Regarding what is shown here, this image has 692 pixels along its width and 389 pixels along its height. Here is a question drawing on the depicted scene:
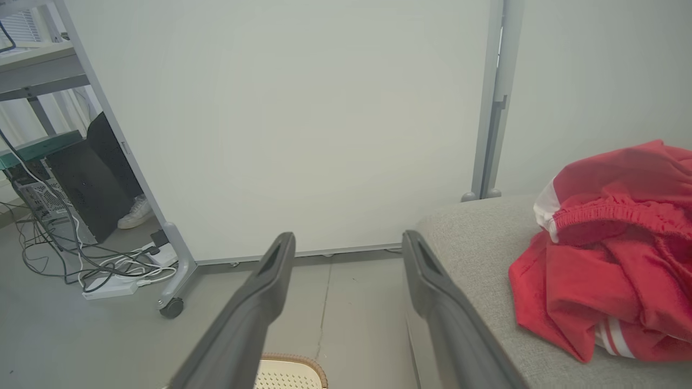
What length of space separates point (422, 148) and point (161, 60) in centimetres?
68.6

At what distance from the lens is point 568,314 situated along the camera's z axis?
0.745 feet

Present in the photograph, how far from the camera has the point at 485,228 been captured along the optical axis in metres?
0.417

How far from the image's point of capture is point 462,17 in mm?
585

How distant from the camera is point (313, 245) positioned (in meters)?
0.874

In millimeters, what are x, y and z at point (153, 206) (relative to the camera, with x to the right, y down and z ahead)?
(-577, 37, 802)

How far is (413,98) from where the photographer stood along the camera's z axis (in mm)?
666

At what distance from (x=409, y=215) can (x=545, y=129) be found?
430 millimetres

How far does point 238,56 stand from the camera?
2.041ft

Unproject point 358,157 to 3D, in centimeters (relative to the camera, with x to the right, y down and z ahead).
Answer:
(4.0, -10.2, 73.8)

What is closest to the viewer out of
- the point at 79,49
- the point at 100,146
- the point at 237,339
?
the point at 237,339

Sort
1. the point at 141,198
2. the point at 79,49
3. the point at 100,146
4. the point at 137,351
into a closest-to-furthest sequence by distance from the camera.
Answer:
the point at 79,49, the point at 137,351, the point at 100,146, the point at 141,198

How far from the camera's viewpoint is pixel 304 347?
0.646 metres

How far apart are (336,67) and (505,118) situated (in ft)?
1.487

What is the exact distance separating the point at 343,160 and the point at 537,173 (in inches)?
22.09

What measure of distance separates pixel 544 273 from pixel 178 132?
820 millimetres

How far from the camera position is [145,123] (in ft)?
2.272

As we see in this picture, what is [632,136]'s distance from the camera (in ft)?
2.256

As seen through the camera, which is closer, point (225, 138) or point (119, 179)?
point (225, 138)

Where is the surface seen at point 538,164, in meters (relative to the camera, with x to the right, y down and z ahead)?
(0.554, -0.085, 0.745)

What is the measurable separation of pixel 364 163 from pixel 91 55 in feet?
2.380

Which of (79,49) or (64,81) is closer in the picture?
(79,49)

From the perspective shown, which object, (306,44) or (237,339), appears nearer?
(237,339)
